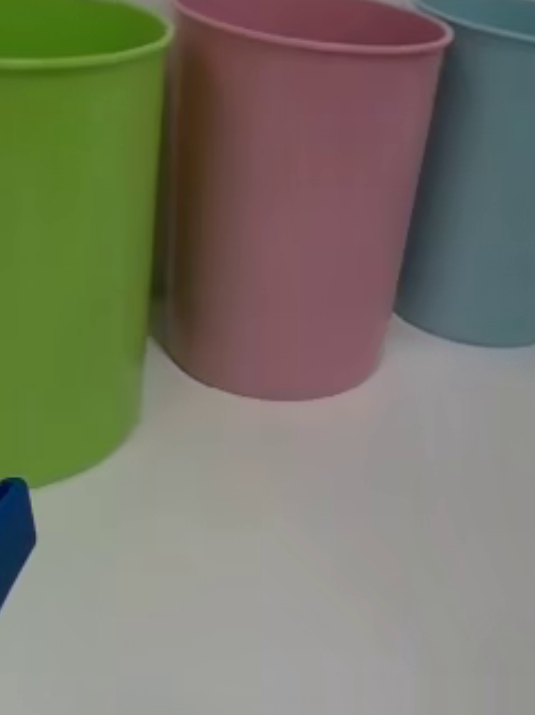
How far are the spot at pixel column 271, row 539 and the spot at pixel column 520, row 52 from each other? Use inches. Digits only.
12.4
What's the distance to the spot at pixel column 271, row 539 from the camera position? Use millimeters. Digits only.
446
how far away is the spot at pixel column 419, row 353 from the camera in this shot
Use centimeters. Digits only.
61.2
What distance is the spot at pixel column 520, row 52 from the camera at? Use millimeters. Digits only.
504
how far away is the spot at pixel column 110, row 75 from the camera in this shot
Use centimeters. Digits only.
37.2
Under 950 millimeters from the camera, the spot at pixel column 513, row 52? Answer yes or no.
yes
